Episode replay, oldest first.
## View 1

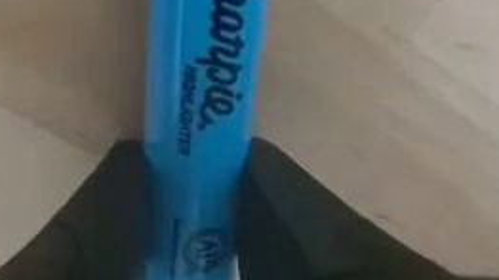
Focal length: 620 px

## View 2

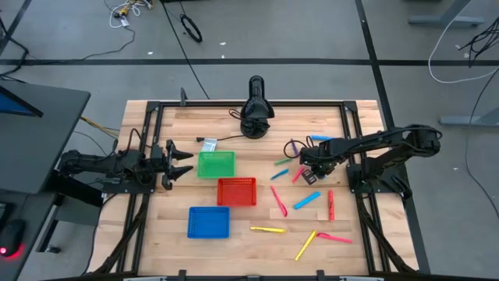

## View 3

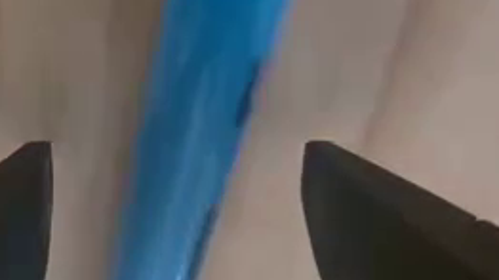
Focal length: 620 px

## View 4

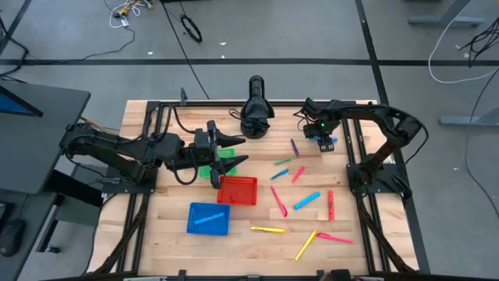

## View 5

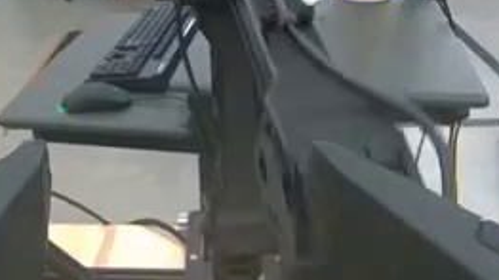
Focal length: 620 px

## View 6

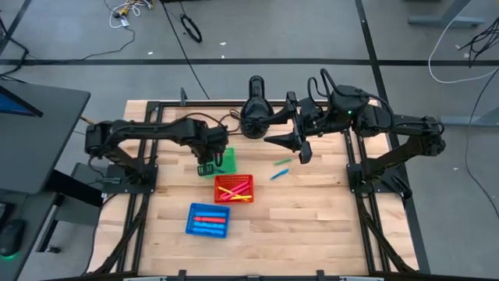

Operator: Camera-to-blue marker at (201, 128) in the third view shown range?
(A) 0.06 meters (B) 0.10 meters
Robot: (B) 0.10 meters
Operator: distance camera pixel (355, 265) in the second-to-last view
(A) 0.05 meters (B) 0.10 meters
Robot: (B) 0.10 meters
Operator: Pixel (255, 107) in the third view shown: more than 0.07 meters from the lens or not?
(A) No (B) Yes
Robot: (B) Yes
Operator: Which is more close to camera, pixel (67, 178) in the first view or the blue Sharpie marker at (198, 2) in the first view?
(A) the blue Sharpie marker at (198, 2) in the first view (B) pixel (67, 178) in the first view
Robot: (A) the blue Sharpie marker at (198, 2) in the first view
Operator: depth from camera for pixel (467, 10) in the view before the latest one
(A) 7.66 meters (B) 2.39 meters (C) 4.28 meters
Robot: (C) 4.28 meters
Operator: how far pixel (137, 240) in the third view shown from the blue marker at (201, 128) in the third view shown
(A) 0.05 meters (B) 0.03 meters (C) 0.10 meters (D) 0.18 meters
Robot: (B) 0.03 meters
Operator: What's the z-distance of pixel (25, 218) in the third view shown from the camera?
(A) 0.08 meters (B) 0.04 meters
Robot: (A) 0.08 meters
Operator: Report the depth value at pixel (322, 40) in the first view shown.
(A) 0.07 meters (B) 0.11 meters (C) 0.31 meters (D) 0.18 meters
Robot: (B) 0.11 meters
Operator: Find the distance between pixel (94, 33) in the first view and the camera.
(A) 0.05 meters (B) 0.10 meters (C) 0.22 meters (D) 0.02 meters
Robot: (B) 0.10 meters
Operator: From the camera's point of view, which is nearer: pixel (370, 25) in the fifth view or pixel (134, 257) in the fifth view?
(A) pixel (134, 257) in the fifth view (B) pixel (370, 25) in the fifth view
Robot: (A) pixel (134, 257) in the fifth view
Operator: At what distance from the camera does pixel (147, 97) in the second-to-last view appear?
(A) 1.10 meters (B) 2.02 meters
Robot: (A) 1.10 meters
